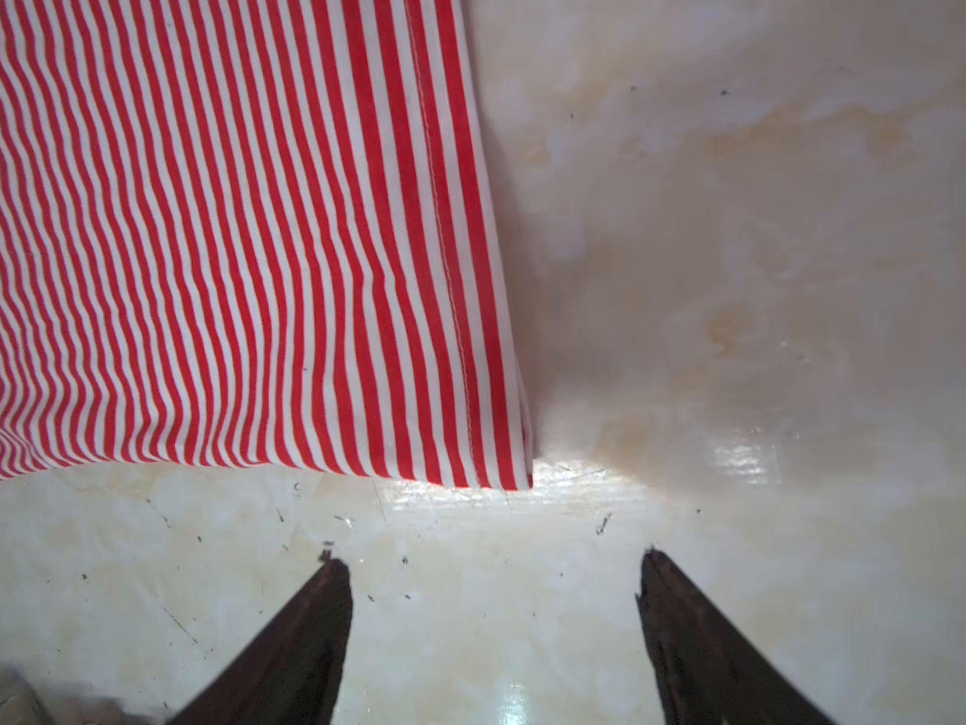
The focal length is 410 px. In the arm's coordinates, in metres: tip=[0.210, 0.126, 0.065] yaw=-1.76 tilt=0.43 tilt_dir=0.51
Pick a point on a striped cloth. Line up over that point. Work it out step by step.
Striped cloth: pixel (218, 285)
Where the gripper would land: (531, 479)
Offset right in the picture: about -0.128 m
Offset up in the picture: about 0.063 m
Picture right, in the arm's axes = (cos(yaw), sin(yaw)) = (cos(-1.76), sin(-1.76)) = (-0.188, -0.982)
Picture up, in the arm's axes = (-sin(yaw), cos(yaw)) = (0.982, -0.188)
Move = offset right * picture right + offset up * picture up = -0.128 * (-0.188, -0.982) + 0.063 * (0.982, -0.188) = (0.086, 0.114) m
New position = tip + move = (0.210, 0.126) + (0.086, 0.114) = (0.296, 0.240) m
Distance to move = sqrt(0.086^2 + 0.114^2) = 0.143 m
Lined up before the move (within 0.02 m)? 0.143 >= 0.02, so no
